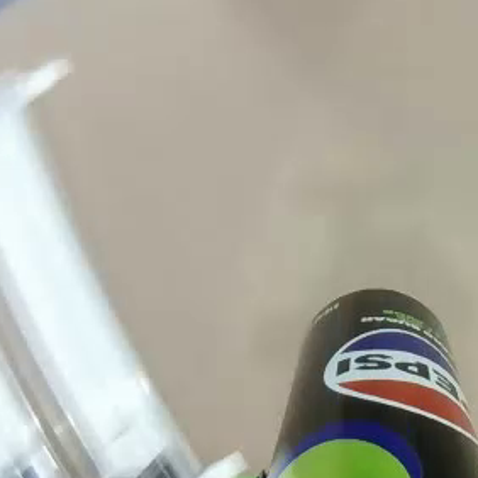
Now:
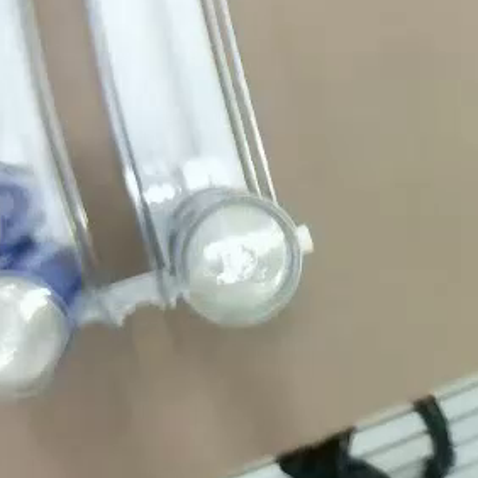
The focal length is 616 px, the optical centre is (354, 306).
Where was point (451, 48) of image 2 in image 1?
[325, 254]
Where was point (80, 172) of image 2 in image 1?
[53, 434]
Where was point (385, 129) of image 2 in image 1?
[277, 351]
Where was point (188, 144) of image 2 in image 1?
[119, 403]
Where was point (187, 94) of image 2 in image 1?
[107, 364]
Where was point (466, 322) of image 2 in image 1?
out of view
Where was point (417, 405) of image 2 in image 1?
out of view
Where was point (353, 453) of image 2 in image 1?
out of view
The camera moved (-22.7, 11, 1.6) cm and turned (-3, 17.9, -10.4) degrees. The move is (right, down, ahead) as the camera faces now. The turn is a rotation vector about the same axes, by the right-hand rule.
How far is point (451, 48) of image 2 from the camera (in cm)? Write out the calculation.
Same point in image 1: (325, 254)
Lens distortion: too large to triangulate
Depth by eye ≈ 42.4 cm
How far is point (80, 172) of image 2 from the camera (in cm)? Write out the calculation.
Same point in image 1: (53, 434)
Lens distortion: too large to triangulate
Depth by eye ≈ 35.5 cm
